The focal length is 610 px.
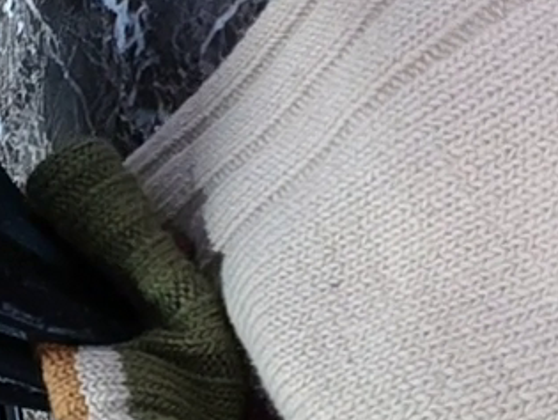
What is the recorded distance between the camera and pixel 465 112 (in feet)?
0.226

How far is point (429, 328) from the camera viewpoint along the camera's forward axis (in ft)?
0.228

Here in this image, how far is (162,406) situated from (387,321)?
32mm

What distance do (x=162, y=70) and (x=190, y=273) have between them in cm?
4.6

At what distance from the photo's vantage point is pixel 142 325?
88 mm

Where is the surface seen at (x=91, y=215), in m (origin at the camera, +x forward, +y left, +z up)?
(0.092, 0.029, -0.001)

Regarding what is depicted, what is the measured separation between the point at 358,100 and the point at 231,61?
0.090ft

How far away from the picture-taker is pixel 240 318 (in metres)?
0.087

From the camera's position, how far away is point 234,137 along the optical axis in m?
0.094

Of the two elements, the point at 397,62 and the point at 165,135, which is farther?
the point at 165,135

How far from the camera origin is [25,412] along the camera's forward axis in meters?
0.154

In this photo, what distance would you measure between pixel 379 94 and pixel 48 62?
108 mm

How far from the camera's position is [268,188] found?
0.289ft

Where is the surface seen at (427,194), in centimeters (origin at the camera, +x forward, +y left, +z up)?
(7.1, -1.8, 0.2)

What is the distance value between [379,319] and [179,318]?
31mm

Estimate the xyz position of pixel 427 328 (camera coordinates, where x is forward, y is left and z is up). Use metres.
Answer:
(0.070, -0.018, -0.014)

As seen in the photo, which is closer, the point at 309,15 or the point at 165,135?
the point at 309,15

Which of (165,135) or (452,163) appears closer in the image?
(452,163)

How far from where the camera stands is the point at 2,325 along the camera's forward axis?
79mm

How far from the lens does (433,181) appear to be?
71 millimetres
